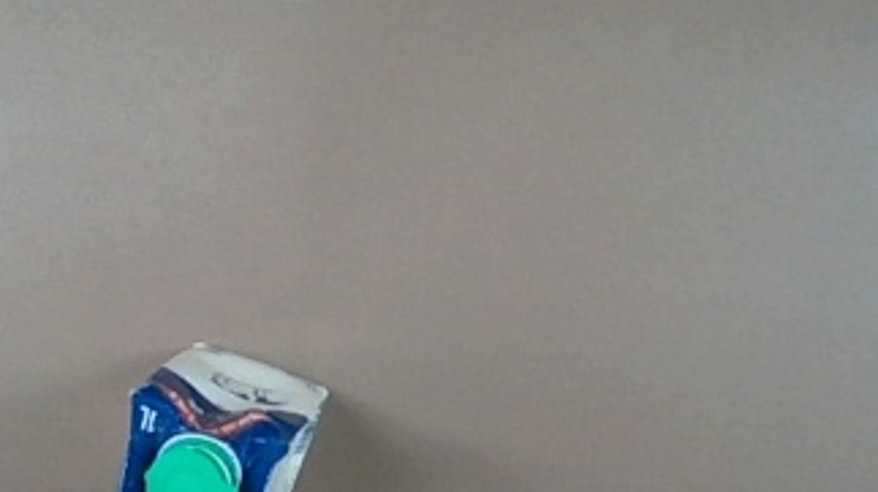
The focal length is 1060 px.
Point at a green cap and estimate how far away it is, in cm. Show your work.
Position in the image: (194, 477)
Edge pixels: (145, 485), (237, 485)
Apparent span = 237 − 145 = 92 px
Actual span ≈ 3.3 cm
Distance from the camera = focal length × actual span ÷ apparent span = 1060 × 3.3 ÷ 92 = 38.0 cm
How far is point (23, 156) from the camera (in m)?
0.55
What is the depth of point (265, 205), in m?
0.54
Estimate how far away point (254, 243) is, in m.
0.55
